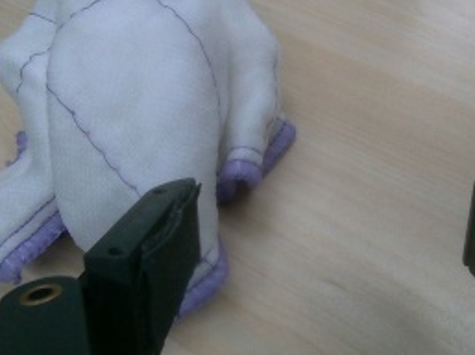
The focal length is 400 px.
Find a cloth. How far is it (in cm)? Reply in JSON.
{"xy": [135, 61], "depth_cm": 11.4}
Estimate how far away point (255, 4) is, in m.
0.209
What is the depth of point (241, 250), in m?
0.144
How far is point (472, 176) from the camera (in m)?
0.154
